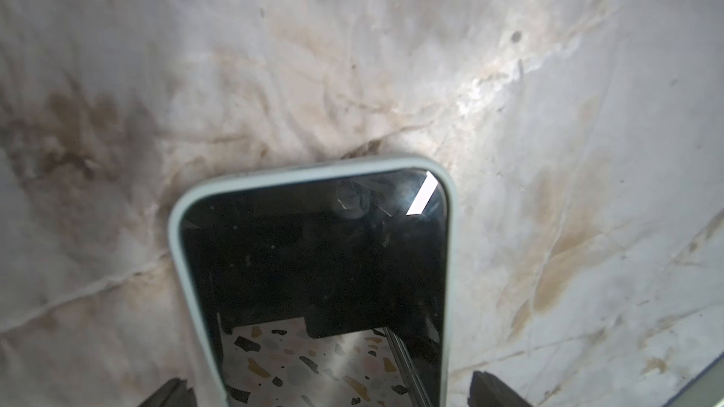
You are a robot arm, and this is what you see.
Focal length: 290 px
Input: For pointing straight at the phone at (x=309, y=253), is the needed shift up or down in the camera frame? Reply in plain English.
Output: The gripper, to aim squarely at the phone at (x=309, y=253), must move in the image up.
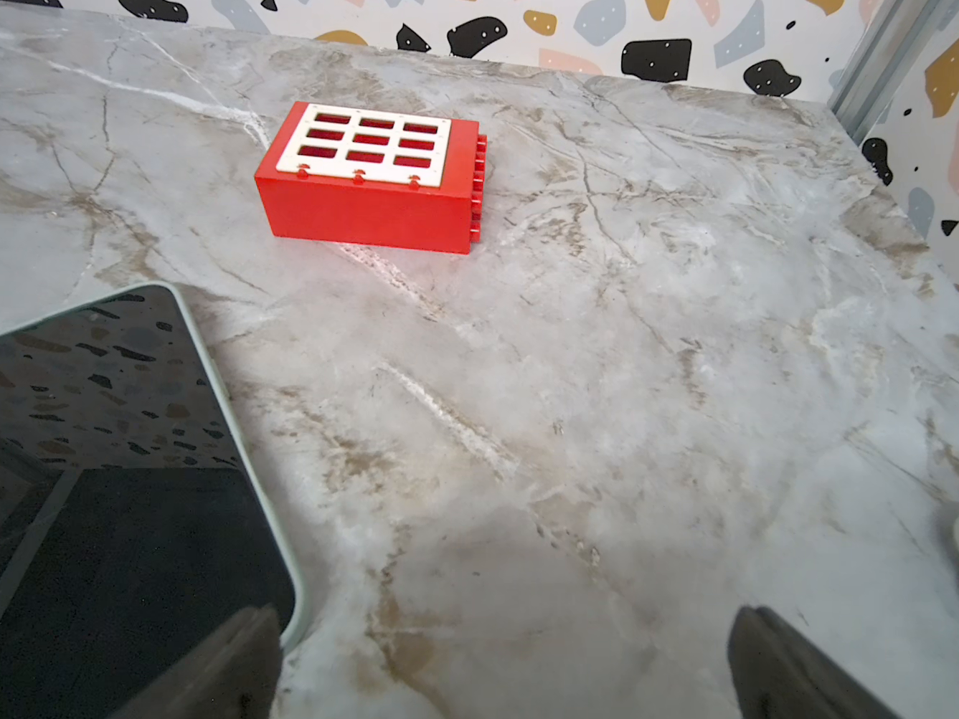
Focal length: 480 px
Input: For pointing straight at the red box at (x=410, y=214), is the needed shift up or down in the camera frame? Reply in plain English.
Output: The gripper, to aim squarely at the red box at (x=410, y=214), must move in the image up.
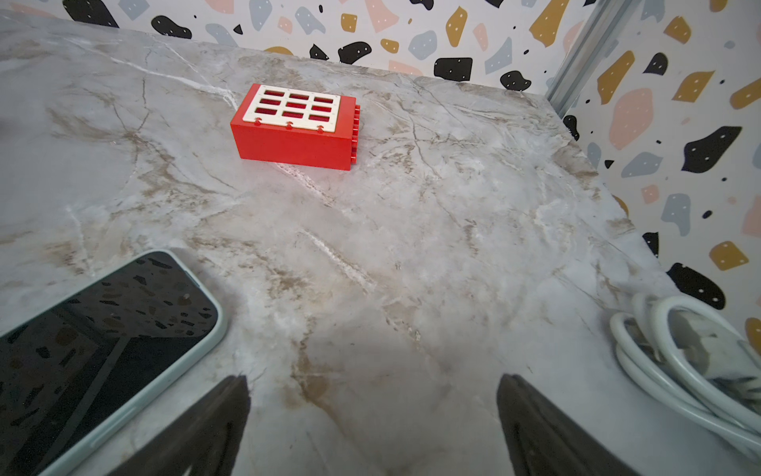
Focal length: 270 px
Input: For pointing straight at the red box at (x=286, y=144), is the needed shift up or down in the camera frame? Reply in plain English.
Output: The gripper, to aim squarely at the red box at (x=286, y=144), must move in the image up.
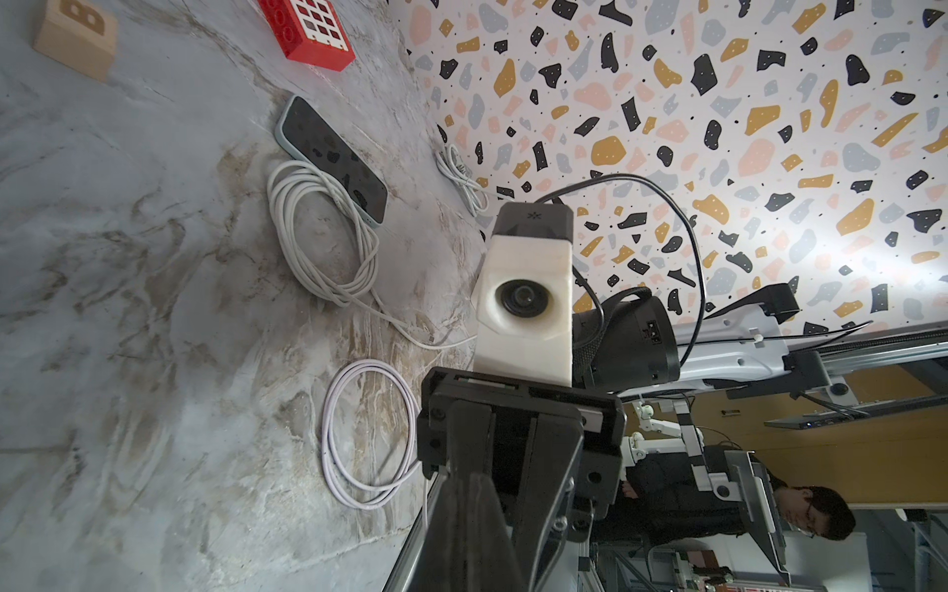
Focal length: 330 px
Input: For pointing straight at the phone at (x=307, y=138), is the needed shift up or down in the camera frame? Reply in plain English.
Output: The gripper, to aim squarely at the phone at (x=307, y=138), must move in the image up.
